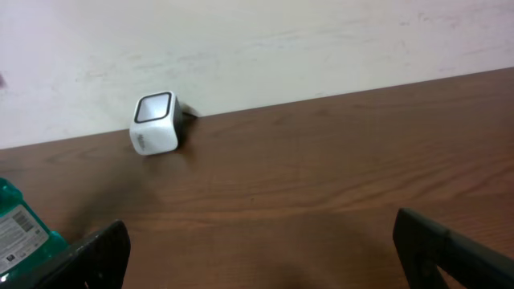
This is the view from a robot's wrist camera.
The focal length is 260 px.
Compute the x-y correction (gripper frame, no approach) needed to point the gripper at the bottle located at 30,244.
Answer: left 24.6 cm / down 14.7 cm
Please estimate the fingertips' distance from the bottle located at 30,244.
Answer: 31.8 cm
